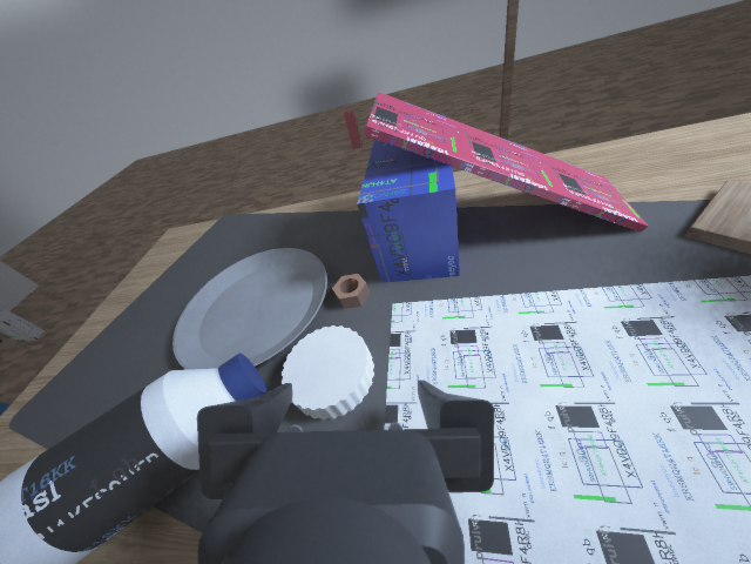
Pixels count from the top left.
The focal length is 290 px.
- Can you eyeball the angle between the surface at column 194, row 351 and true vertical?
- 61°
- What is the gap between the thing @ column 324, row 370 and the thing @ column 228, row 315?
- 0.8 cm
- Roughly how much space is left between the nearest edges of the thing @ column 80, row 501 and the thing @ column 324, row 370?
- 1.0 cm
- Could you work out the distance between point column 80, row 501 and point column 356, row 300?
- 17.9 cm
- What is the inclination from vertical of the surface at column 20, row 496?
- 77°
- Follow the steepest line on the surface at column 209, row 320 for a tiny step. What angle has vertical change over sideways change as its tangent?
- 1°
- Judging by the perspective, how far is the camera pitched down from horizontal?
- 44°
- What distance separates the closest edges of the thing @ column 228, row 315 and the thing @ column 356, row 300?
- 0.6 cm
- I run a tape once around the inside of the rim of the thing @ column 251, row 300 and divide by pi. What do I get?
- 13.9 cm
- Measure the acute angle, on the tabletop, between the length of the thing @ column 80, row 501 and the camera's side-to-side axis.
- 36°
